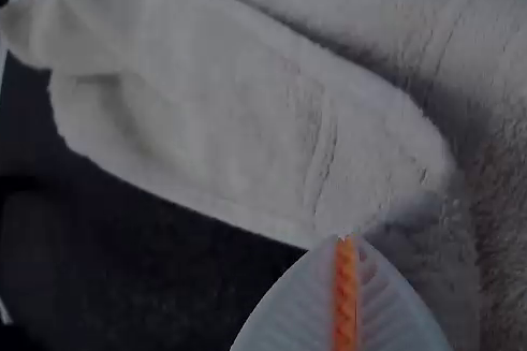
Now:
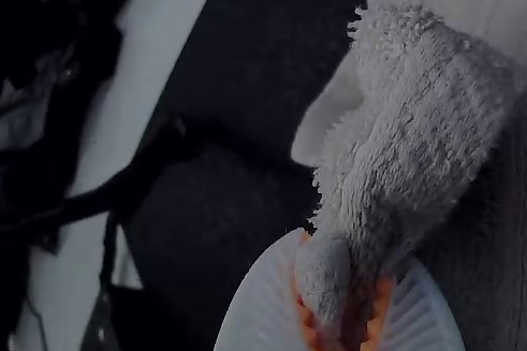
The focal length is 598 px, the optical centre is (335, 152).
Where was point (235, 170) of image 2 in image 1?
[27, 200]
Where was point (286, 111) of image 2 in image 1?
[38, 143]
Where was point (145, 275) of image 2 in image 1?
[12, 314]
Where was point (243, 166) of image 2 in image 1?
[29, 195]
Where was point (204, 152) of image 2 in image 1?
[15, 202]
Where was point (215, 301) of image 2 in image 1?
[39, 297]
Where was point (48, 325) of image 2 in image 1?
out of view
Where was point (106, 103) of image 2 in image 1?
out of view
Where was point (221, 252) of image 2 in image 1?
[33, 261]
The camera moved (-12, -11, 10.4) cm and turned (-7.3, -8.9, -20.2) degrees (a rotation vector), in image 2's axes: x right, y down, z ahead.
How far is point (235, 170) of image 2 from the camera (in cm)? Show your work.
Same point in image 1: (27, 200)
Lens distortion: too large to triangulate
Estimated depth ≈ 37.9 cm
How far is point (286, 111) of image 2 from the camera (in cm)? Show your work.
Same point in image 1: (38, 143)
Lens distortion: too large to triangulate
Estimated depth ≈ 35.0 cm
